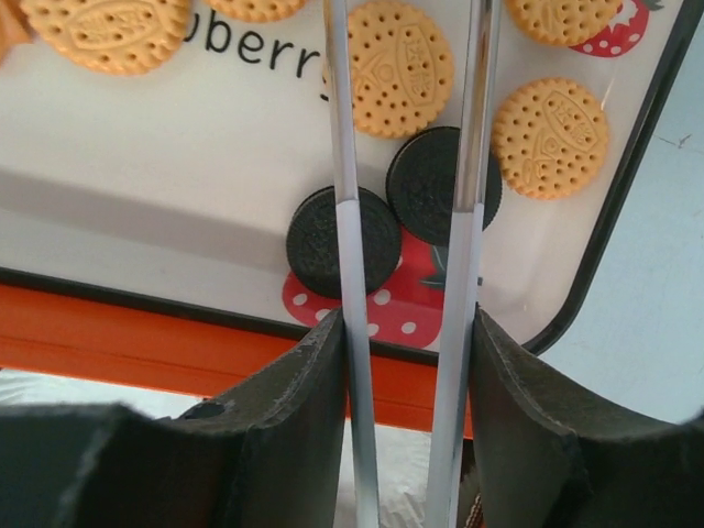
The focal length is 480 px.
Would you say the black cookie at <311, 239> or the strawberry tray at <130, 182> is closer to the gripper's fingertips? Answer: The black cookie.
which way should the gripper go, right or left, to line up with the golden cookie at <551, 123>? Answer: Right.
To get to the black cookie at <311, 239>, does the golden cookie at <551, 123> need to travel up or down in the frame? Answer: Down.
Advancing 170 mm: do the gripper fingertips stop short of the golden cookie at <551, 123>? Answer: No.
